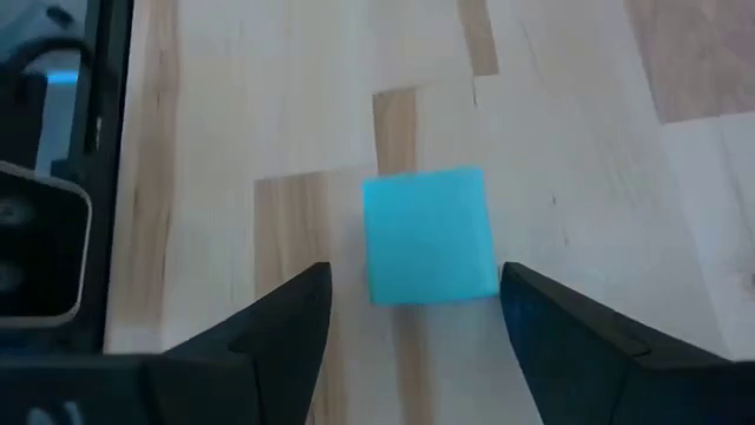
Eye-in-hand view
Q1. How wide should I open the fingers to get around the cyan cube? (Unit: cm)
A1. 2.9 cm

